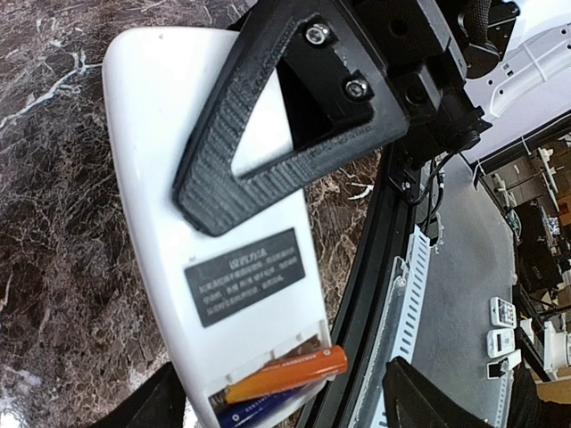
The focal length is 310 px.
The camera is separated from point <103, 161> by 21 centimeters.
In this image, the depth of point <479, 38> is roughly 14 centimeters.
Looking through the camera, point <491, 318> is about 45 centimeters away.
The segment joining point <380, 370> and point <103, 161> has a length of 32 centimeters.
Given point <380, 370> and point <295, 406>, the farther one from the lens is point <380, 370>.
Out of point <33, 340> and point <502, 93>, closest to the camera is point <33, 340>.
The segment joining point <33, 340> and point <502, 93> has a length of 51 centimeters.
